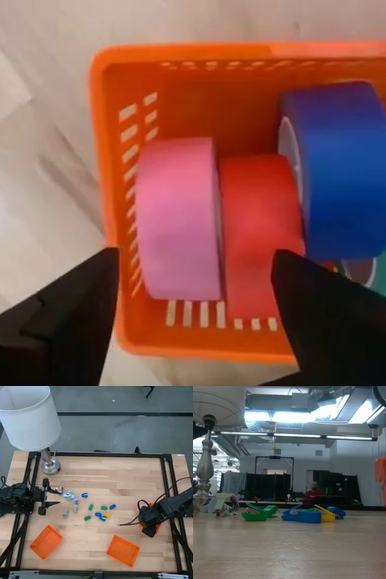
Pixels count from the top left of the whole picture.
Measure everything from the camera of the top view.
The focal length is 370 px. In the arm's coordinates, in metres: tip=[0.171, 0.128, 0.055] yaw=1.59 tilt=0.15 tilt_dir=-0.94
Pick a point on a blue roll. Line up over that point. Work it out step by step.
Blue roll: at (340, 165)
Going straight down, the gripper lands at: (201, 267)
Gap right in the image ~ 0.036 m
Gap up in the image ~ 0.031 m
Image right, in the arm's axes = (cos(yaw), sin(yaw)) = (cos(1.59), sin(1.59)) = (-0.019, 1.000)
Image up, in the arm's axes = (-sin(yaw), cos(yaw)) = (-1.000, -0.019)
Move = gap right * image right + gap up * image up = 0.036 * (-0.019, 1.000) + 0.031 * (-1.000, -0.019) = (-0.032, 0.035) m
Target = tip + move = (0.171, 0.128) + (-0.032, 0.035) = (0.139, 0.163) m
Distance to move = sqrt((-0.032)**2 + 0.035**2) = 0.047 m
Lined up before the move (within 0.02 m)? 0.047 >= 0.02, so no
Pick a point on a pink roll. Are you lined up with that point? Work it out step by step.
Pink roll: at (175, 216)
Going straight down, the gripper lands at: (201, 267)
Gap right in the image ~ -0.008 m
Gap up in the image ~ 0.015 m
Image right, in the arm's axes = (cos(yaw), sin(yaw)) = (cos(1.59), sin(1.59)) = (-0.019, 1.000)
Image up, in the arm's axes = (-sin(yaw), cos(yaw)) = (-1.000, -0.019)
Move = gap right * image right + gap up * image up = -0.008 * (-0.019, 1.000) + 0.015 * (-1.000, -0.019) = (-0.015, -0.008) m
Target = tip + move = (0.171, 0.128) + (-0.015, -0.008) = (0.156, 0.120) m
Distance to move = sqrt((-0.015)**2 + (-0.008)**2) = 0.017 m
Lined up (within 0.02 m)? 0.017 < 0.02, so yes
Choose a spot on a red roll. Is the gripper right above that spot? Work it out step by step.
Red roll: at (256, 232)
Going straight down, the gripper lands at: (201, 267)
Gap right in the image ~ 0.016 m
Gap up in the image ~ 0.009 m
Image right, in the arm's axes = (cos(yaw), sin(yaw)) = (cos(1.59), sin(1.59)) = (-0.019, 1.000)
Image up, in the arm's axes = (-sin(yaw), cos(yaw)) = (-1.000, -0.019)
Move = gap right * image right + gap up * image up = 0.016 * (-0.019, 1.000) + 0.009 * (-1.000, -0.019) = (-0.009, 0.016) m
Target = tip + move = (0.171, 0.128) + (-0.009, 0.016) = (0.162, 0.144) m
Distance to move = sqrt((-0.009)**2 + 0.016**2) = 0.018 m
Lined up (within 0.02 m)? 0.018 < 0.02, so yes
